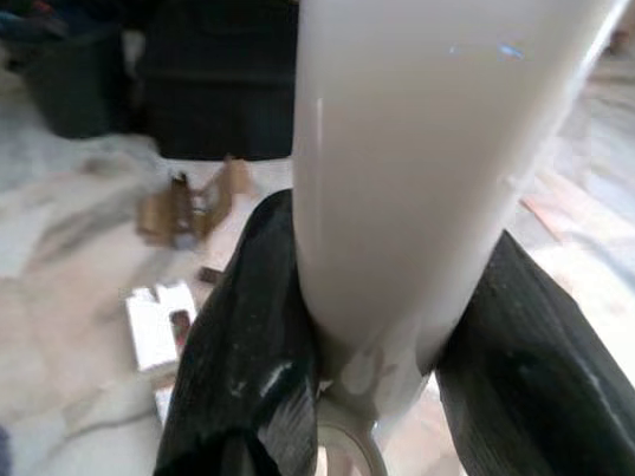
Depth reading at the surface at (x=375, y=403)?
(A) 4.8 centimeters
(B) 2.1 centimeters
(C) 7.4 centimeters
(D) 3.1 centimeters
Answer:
C
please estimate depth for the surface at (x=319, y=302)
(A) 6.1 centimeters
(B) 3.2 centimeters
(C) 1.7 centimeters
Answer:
A
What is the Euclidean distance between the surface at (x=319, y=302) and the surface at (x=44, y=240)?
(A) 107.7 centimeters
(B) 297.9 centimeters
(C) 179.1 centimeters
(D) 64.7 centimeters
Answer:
A
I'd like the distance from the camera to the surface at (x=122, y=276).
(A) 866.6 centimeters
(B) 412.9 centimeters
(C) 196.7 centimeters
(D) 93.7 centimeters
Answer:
D
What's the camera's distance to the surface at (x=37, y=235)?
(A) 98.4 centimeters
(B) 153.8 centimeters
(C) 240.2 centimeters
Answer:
A
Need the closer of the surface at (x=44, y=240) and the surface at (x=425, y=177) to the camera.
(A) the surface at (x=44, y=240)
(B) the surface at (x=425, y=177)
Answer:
B
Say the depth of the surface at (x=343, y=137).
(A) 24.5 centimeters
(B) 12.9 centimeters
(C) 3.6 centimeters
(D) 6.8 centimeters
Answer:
D
